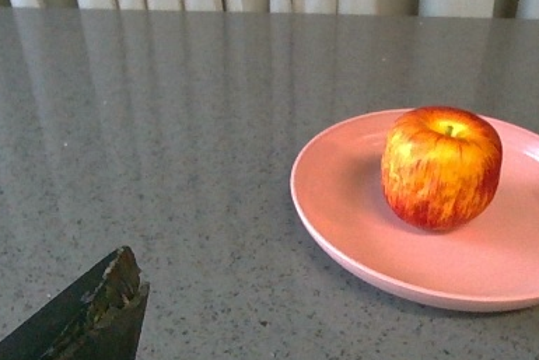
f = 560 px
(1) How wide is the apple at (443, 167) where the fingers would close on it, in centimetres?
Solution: 6.7
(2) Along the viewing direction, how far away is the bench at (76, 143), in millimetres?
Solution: 436
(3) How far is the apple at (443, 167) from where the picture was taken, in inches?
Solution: 12.0
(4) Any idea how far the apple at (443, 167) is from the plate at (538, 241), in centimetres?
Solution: 8.2
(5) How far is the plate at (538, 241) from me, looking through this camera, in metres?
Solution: 0.330
